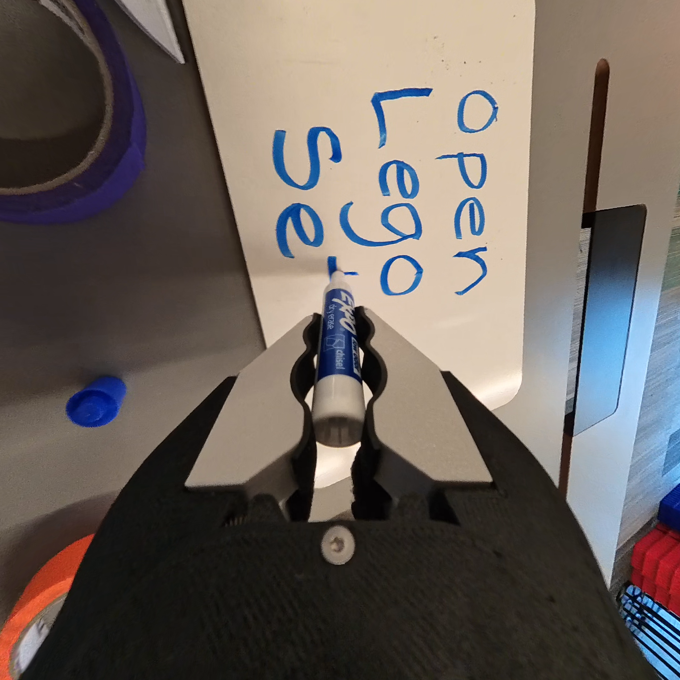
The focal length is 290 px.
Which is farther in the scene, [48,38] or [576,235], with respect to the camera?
[576,235]

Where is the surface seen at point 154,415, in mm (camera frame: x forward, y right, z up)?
(163, -103, -42)

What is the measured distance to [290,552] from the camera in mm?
49

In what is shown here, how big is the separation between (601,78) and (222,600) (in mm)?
408

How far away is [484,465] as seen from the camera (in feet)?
0.218

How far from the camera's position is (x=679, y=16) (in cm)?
26.8

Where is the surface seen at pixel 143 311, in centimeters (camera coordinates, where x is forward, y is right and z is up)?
(15.1, -10.0, 1.5)

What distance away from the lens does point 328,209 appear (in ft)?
0.579

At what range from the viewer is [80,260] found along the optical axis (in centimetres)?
13.7

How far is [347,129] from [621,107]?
281 millimetres

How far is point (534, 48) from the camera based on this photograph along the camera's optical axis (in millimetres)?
212

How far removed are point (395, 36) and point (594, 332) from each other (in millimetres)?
339

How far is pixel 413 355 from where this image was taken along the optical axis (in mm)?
103

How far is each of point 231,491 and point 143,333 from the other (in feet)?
0.410

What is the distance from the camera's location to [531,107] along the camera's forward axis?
0.222 meters

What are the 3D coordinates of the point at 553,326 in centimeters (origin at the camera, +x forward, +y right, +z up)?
(29.1, 21.5, 1.4)

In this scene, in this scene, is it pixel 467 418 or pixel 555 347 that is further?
pixel 555 347

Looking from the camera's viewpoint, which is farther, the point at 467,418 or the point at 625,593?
the point at 625,593

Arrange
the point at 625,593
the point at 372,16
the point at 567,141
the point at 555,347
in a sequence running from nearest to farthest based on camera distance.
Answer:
1. the point at 372,16
2. the point at 567,141
3. the point at 555,347
4. the point at 625,593

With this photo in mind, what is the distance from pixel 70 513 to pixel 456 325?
0.893 ft

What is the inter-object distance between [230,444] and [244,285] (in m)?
0.114

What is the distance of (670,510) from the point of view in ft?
8.881

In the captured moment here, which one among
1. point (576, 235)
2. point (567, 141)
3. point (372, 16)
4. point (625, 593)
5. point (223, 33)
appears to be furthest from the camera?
point (625, 593)
